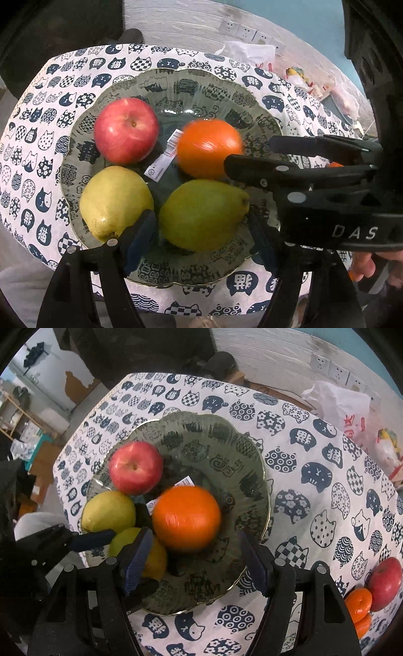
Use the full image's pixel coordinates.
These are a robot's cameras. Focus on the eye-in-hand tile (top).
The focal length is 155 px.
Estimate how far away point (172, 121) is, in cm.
20.3
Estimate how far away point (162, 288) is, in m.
0.12
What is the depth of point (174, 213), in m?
0.10
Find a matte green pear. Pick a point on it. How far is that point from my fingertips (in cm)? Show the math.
Where the fingertips would meet: pixel (200, 210), depth ~ 13.1 cm
Matte green pear: pixel (201, 214), depth ~ 9.5 cm
Ahead = object depth - fingertip depth = 9.5 - 13.1 = -3.6 cm
Right of the fingertips ~ 0.1 cm
Down from the fingertips ~ -0.6 cm
Straight-line distance = sqrt(ahead**2 + right**2 + down**2) = sqrt((-3.6)**2 + 0.1**2 + (-0.6)**2) = 3.7 cm
